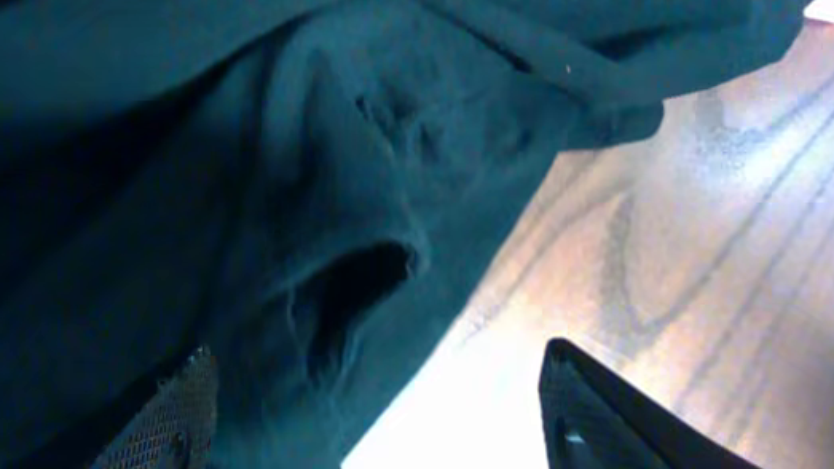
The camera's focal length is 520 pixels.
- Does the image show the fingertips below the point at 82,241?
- yes
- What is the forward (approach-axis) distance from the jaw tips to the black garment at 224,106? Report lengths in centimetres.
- 5.6 cm
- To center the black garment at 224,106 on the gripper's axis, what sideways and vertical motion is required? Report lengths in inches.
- left by 1.4 in, up by 1.3 in
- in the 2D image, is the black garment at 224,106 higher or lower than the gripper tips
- higher
